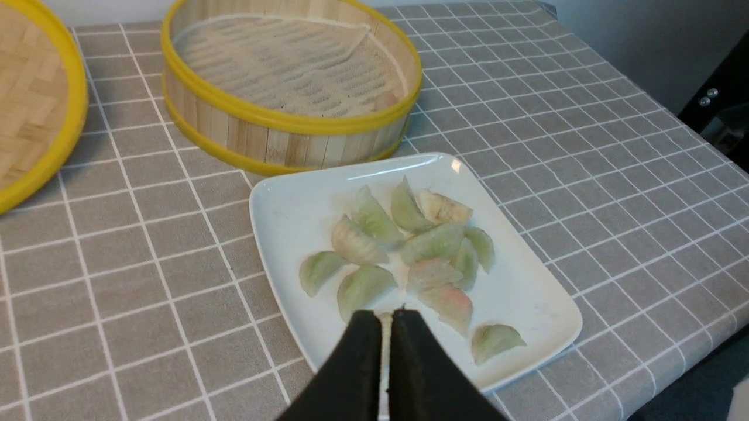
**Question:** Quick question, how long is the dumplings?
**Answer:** ~4.8cm

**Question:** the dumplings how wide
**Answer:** ~2.9cm

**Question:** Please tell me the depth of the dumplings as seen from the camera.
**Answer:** ~40.5cm

